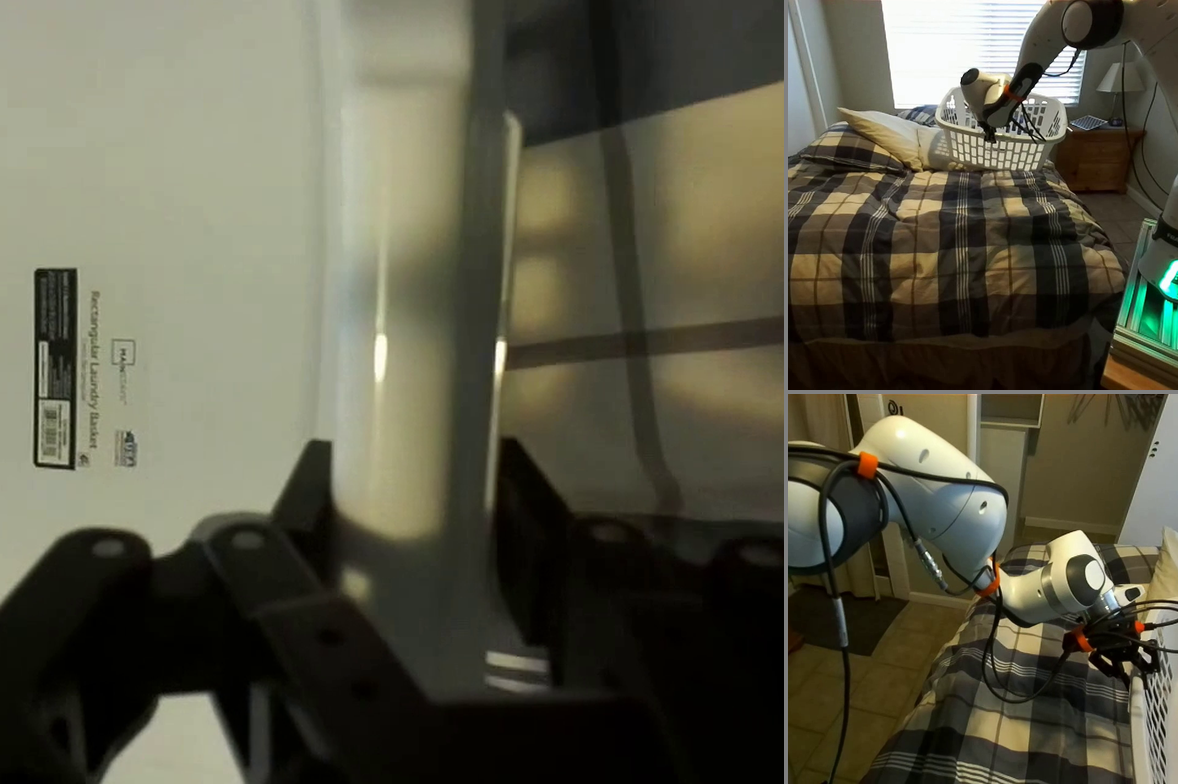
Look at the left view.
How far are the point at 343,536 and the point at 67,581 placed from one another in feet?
0.144

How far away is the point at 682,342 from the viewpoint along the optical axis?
1.134 feet

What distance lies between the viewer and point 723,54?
32.2cm

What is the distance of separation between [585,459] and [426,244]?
0.257 metres

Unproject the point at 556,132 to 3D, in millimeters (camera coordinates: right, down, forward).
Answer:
(61, -99, 355)

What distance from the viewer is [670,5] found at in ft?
1.076

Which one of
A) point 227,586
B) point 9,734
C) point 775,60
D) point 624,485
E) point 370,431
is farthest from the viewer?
point 624,485

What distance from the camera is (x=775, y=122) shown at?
318 millimetres

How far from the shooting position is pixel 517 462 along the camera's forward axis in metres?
0.158

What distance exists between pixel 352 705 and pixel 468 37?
0.089 metres

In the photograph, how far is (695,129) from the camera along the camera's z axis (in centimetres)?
33.0

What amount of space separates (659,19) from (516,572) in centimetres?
25.0

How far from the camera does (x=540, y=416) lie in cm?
37.7

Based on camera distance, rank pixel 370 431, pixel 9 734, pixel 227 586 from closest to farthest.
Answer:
pixel 9 734
pixel 227 586
pixel 370 431

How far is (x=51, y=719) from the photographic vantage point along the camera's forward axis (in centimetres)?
9.1

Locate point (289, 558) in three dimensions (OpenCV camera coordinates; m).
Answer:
(-0.014, 0.022, 0.120)

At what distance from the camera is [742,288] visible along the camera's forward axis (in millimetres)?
332

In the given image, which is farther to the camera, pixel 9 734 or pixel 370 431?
pixel 370 431

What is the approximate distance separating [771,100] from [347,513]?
24.9 cm

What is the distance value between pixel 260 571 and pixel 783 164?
26.8cm

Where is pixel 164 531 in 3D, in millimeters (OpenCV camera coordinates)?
(-71, 44, 276)

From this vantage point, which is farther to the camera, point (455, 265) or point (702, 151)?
point (702, 151)

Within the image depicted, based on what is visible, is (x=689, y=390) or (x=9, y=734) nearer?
(x=9, y=734)
